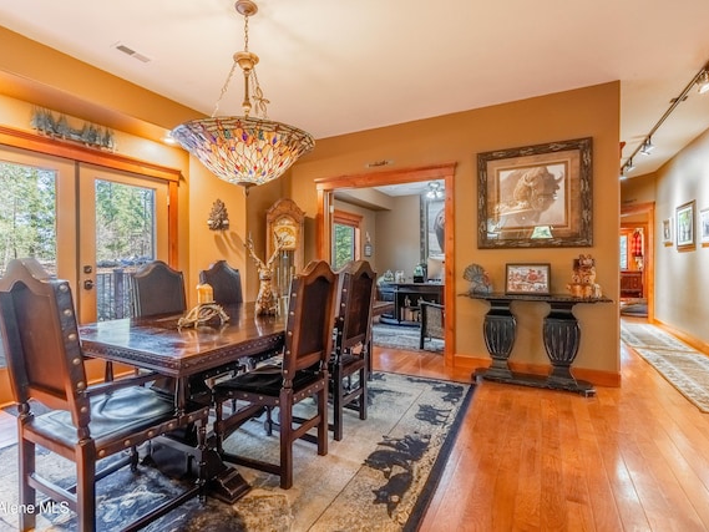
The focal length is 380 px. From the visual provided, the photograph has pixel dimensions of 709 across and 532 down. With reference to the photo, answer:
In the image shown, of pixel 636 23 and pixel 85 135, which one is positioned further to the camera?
pixel 85 135

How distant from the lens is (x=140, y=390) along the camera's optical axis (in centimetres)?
189

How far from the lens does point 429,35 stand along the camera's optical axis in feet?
9.13

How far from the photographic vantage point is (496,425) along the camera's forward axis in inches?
106

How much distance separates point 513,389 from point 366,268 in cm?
192

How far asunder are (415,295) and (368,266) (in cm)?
425

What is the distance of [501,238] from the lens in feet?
13.0

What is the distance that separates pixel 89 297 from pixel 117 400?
2.32 metres

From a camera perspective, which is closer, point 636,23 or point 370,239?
point 636,23

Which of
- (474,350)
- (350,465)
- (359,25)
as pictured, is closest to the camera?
(350,465)

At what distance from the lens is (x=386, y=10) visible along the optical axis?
2.50 meters

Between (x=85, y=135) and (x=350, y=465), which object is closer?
(x=350, y=465)

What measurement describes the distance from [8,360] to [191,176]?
11.1 feet

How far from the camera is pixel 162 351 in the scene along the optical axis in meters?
1.53

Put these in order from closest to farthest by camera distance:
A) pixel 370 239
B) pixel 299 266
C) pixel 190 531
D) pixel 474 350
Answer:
pixel 190 531 → pixel 474 350 → pixel 299 266 → pixel 370 239

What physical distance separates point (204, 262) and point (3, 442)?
98.4 inches

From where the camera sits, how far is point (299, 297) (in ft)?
6.24

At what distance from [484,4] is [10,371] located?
10.5 feet

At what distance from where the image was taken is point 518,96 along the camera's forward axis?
151 inches

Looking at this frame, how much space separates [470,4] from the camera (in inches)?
96.5

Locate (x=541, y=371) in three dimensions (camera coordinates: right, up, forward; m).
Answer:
(1.82, -1.04, 3.80)

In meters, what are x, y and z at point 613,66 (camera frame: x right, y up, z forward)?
(2.15, 1.66, 3.27)

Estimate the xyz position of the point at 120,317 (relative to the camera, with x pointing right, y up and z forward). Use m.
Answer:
(-2.40, -0.52, 3.79)
